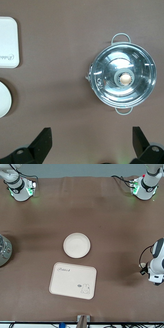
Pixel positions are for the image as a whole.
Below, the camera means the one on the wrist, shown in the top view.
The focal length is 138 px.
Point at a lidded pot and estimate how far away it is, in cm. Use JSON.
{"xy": [122, 79], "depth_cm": 45.2}
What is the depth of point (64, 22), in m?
0.60
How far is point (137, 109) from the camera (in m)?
0.65
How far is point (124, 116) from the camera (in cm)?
65.8
